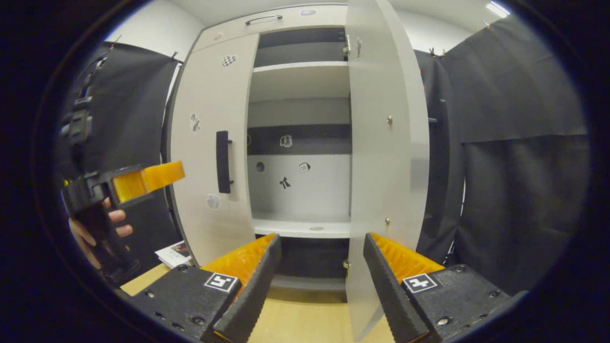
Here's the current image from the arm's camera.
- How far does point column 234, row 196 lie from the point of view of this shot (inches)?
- I'd estimate 13.7in.
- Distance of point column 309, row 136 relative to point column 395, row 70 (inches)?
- Close to 17.4in.
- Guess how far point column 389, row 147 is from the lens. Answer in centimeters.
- I'd estimate 12.8cm.
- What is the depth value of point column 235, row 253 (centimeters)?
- It's roughly 10.9cm from the lens.
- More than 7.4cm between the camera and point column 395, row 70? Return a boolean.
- True
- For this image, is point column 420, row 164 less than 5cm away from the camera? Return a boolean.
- False
